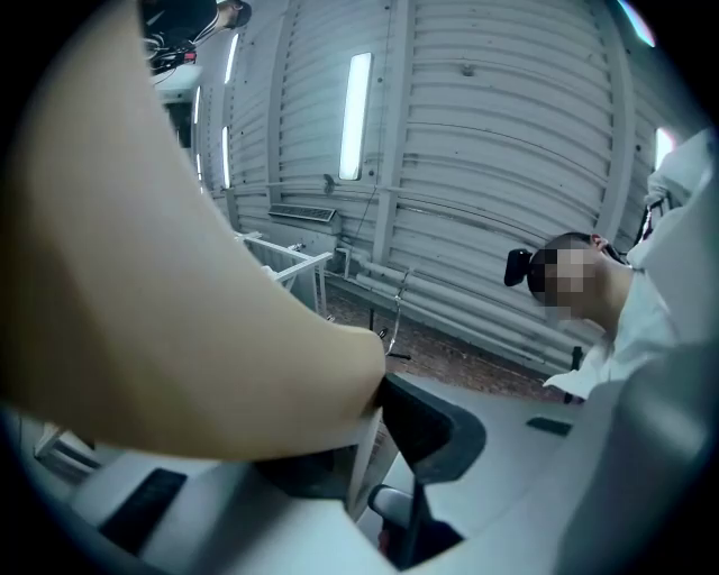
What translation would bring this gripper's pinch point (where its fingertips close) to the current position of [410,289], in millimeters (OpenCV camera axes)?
(451, -69, 1453)

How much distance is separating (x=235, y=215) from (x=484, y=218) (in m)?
4.660

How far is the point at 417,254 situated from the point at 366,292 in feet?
2.328

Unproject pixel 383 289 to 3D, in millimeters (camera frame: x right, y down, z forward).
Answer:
(208, -16, 1606)

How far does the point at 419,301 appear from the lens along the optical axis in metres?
1.459

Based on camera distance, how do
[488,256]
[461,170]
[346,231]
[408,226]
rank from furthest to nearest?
[346,231]
[408,226]
[488,256]
[461,170]

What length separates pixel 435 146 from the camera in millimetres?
1143

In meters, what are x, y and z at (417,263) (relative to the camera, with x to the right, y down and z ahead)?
(0.590, -0.293, 1.741)

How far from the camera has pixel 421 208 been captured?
1.466 metres

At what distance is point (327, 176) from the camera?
4.518 ft

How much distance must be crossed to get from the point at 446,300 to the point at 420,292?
245mm

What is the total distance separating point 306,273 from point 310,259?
5.99 inches

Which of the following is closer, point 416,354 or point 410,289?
point 416,354

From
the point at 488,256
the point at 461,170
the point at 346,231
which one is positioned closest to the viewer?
the point at 461,170

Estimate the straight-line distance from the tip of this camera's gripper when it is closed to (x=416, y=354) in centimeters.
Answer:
133.9

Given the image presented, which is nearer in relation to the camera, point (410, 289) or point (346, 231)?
point (410, 289)

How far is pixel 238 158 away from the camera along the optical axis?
8.200ft

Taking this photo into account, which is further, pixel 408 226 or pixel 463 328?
pixel 408 226

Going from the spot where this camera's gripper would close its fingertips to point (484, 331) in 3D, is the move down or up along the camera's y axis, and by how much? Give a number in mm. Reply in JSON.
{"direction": "down", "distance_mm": 301}

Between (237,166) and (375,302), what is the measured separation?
13.031ft

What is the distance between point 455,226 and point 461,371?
49.09 inches

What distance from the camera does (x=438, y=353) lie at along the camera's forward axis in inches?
51.27

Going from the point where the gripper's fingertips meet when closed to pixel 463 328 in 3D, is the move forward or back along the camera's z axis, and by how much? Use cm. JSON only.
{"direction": "forward", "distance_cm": 120.5}

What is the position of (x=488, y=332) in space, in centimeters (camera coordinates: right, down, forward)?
(108.6, 36.3, 124.4)

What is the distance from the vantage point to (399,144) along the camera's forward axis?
3.887ft

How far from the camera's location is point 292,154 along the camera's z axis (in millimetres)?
1899

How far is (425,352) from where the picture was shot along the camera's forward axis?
1.314 metres
